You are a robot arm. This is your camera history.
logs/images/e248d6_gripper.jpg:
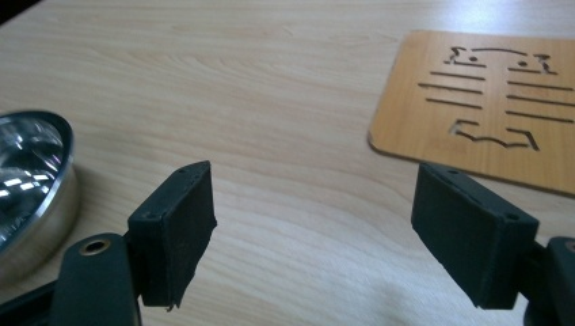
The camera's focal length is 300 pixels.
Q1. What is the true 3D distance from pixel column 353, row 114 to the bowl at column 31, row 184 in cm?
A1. 24

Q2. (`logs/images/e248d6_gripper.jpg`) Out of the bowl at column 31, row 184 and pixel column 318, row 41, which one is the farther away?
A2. pixel column 318, row 41

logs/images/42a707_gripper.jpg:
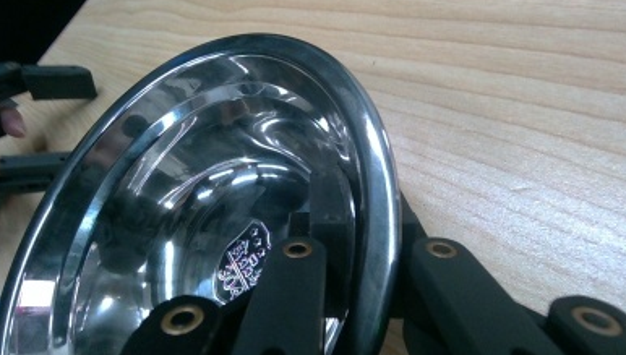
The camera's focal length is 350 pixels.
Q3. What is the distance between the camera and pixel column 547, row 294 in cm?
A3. 9

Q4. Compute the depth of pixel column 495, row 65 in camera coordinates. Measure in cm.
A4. 12

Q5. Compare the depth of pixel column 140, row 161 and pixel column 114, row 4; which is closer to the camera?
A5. pixel column 140, row 161

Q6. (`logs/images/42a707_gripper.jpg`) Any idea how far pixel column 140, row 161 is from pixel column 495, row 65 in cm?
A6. 16

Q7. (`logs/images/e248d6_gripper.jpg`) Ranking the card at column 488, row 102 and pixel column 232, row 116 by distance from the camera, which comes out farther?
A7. pixel column 232, row 116

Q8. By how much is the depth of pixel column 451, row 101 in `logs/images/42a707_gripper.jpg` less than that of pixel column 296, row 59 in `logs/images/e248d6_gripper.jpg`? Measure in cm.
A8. 14

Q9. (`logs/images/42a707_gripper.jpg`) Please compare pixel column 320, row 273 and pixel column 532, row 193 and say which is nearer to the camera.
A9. pixel column 320, row 273

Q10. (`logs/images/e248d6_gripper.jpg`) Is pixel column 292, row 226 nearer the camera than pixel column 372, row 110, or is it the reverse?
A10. pixel column 292, row 226

